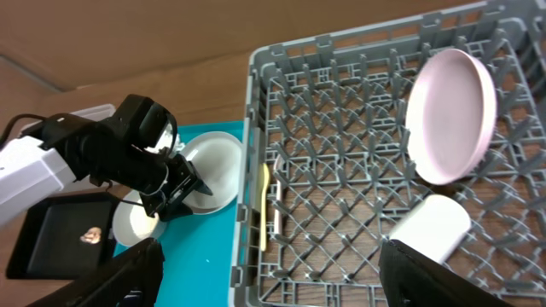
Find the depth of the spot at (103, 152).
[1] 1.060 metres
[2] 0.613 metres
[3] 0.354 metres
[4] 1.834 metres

3

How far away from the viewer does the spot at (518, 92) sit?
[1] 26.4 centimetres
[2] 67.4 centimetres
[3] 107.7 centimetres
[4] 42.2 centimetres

4

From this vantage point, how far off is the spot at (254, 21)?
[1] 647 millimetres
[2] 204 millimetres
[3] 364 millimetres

1

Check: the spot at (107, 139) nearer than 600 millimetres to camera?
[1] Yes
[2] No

1

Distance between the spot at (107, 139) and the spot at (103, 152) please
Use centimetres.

1.7 centimetres.

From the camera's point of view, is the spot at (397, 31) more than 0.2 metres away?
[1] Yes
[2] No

1

